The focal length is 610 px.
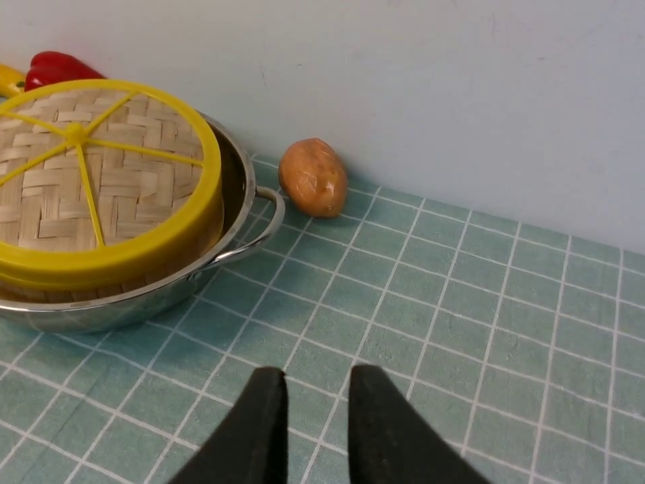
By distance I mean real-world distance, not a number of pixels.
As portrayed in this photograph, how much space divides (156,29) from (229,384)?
0.369m

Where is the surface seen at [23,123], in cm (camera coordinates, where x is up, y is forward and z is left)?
(9.9, 50.2, 24.9)

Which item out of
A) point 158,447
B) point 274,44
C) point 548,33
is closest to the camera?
point 158,447

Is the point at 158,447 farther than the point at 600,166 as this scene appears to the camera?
No

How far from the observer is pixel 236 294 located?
516 millimetres

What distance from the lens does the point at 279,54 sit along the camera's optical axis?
1.889 ft

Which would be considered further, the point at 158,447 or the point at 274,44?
the point at 274,44

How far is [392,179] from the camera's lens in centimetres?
62.5

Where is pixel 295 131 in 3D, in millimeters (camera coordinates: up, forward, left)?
(114, 628, 28)

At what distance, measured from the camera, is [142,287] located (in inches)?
17.83

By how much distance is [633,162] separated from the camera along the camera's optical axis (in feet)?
1.721

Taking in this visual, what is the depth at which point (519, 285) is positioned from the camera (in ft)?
1.781

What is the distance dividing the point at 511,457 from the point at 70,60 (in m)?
0.584

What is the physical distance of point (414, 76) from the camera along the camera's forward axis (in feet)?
1.782

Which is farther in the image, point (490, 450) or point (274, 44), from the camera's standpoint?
point (274, 44)

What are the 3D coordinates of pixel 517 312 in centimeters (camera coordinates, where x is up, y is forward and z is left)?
(-5.9, 52.1, -16.4)

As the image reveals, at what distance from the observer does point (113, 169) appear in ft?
1.545

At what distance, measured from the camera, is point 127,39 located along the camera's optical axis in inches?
24.88

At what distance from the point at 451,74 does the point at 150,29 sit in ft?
0.993

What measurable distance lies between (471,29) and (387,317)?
242mm

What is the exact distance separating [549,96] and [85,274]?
391mm

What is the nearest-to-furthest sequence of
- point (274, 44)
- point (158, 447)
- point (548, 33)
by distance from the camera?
point (158, 447), point (548, 33), point (274, 44)

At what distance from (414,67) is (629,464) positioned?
0.350m
